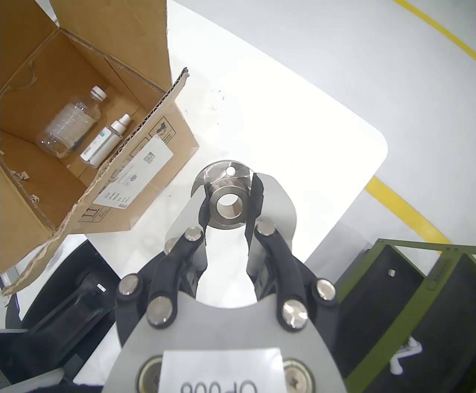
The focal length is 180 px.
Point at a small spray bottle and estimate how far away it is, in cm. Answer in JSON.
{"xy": [109, 135], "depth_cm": 37.8}
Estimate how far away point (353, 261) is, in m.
0.89
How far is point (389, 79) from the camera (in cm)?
104.2
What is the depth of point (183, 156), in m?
0.35
